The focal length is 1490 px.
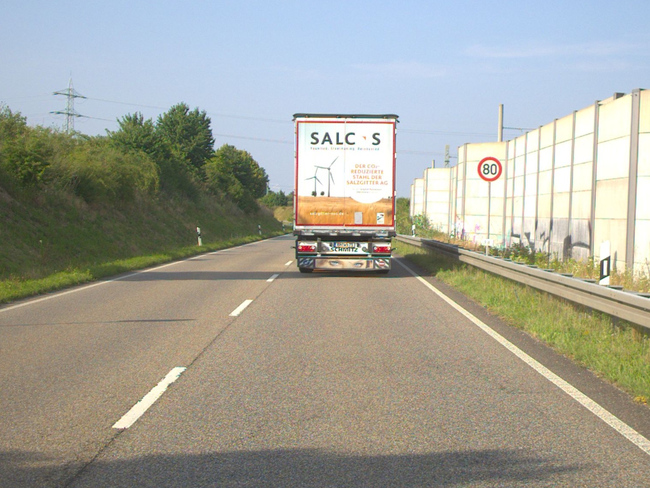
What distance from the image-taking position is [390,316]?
2258 cm

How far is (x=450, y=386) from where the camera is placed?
44.1 ft

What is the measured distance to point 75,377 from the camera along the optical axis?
13931mm

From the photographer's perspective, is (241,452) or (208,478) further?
(241,452)

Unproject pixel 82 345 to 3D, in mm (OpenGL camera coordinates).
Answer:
(-2792, -1158, -17169)

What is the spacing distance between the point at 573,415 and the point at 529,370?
3.32 metres

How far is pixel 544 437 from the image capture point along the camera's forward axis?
10.4 m

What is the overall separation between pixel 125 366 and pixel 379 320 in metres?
7.36

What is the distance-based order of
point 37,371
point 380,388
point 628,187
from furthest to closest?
1. point 628,187
2. point 37,371
3. point 380,388

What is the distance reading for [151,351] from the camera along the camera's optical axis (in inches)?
656

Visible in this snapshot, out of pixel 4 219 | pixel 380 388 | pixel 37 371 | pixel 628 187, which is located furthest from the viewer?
pixel 4 219

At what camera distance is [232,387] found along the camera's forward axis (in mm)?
13234

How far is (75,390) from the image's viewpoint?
12.9m

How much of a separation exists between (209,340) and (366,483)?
967cm

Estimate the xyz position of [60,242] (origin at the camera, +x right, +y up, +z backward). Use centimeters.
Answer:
(-825, 3, -4640)

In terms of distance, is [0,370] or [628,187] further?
[628,187]

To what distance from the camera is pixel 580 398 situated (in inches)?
493

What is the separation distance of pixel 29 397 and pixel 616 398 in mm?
4913

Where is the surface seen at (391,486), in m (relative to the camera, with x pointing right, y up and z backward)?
(0.38, -1.38, -8.48)

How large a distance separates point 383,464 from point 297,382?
181 inches

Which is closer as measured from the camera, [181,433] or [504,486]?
[504,486]

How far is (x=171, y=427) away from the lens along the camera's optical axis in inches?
422

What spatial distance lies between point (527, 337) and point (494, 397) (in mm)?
6222
